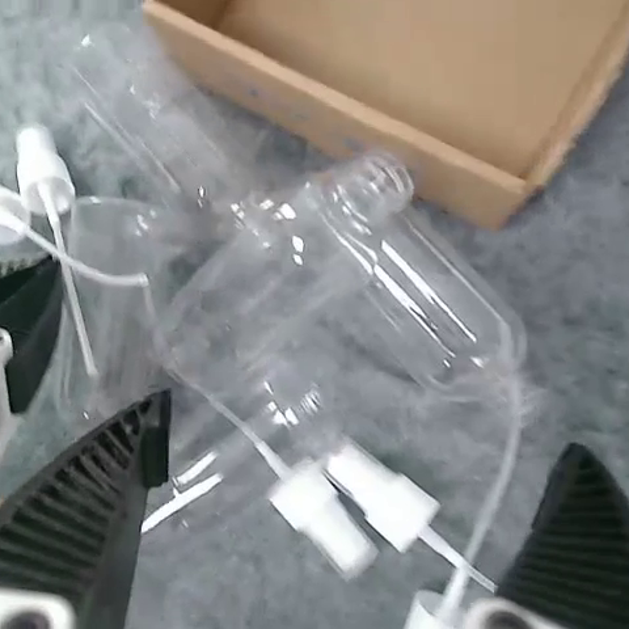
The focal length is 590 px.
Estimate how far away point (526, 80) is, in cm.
23.6
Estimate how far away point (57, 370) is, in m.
0.28
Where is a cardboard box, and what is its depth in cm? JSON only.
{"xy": [478, 91], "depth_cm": 24.1}
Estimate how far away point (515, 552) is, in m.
0.22
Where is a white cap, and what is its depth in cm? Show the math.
Location: (42, 169)
Edges: (18, 178), (65, 163)
Span in pixels = √((65 - 18)² + (178 - 163)²) = 49 px
Real span ≈ 2.4 cm
Depth = focal length · real span / span in pixels = 590 · 2.4 / 49 = 28.9 cm
